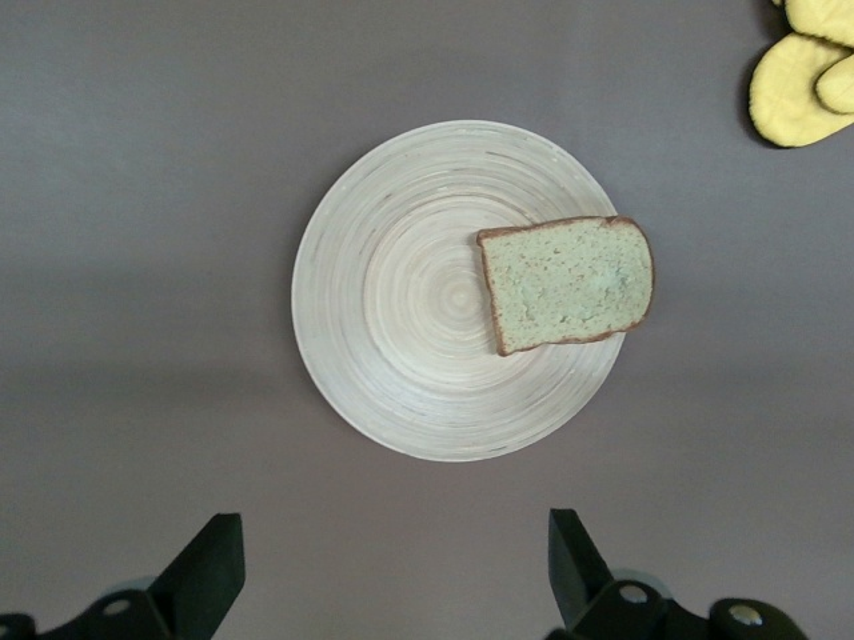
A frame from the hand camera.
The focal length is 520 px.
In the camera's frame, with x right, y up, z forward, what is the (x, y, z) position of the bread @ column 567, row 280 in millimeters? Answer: (119, 40, 452)
